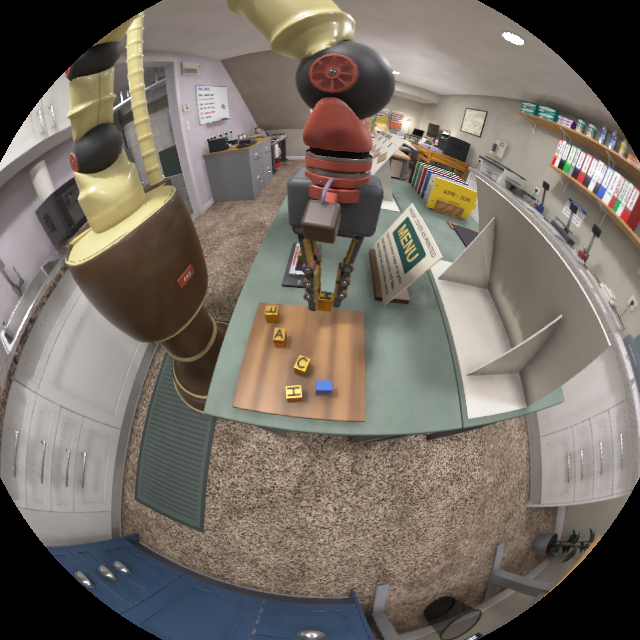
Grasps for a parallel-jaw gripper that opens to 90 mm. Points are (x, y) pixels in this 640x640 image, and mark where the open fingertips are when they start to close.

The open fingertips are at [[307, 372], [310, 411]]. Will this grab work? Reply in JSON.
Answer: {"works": false, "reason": "blocked"}

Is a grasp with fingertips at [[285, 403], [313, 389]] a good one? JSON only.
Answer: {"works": false, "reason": "blocked"}

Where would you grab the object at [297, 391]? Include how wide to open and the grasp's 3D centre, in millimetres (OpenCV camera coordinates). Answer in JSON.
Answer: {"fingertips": [[280, 395], [308, 394]], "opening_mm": 41, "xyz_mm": [-36, 109, 296]}

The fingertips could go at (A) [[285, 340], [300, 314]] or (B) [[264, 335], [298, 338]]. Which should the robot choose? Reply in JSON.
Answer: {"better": "B", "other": "finger_hits_object"}

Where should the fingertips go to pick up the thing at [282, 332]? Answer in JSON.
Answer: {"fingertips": [[269, 340], [292, 340]]}

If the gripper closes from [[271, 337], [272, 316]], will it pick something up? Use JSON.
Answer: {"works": false, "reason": "finger_hits_object"}

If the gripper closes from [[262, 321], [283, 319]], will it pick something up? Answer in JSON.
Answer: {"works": true}

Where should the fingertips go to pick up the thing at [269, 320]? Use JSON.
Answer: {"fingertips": [[262, 317], [283, 318]]}

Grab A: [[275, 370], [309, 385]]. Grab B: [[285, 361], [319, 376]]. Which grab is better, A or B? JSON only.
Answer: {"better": "B", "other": "blocked"}

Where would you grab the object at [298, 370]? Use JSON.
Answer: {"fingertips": [[290, 363], [315, 373]]}

